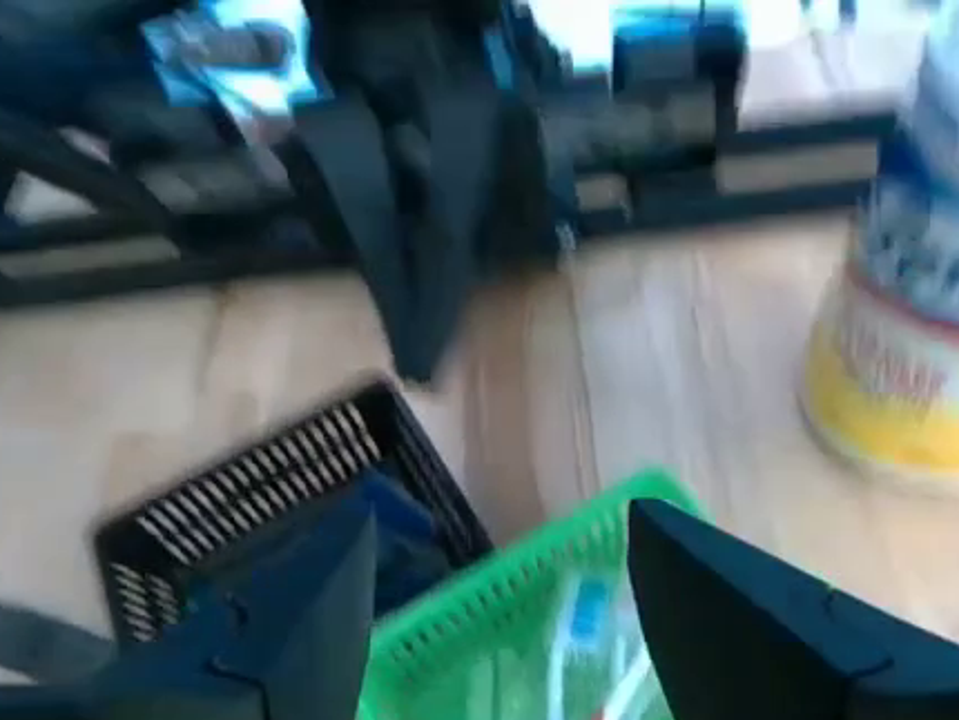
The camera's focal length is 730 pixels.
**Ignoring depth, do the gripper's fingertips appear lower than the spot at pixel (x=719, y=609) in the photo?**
No.

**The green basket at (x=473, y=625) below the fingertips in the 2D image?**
Yes.

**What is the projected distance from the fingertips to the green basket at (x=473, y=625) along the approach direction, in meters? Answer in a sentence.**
Moving straight along its axis, the tool tip reaches the level of the green basket at (x=473, y=625) after 0.136 m.

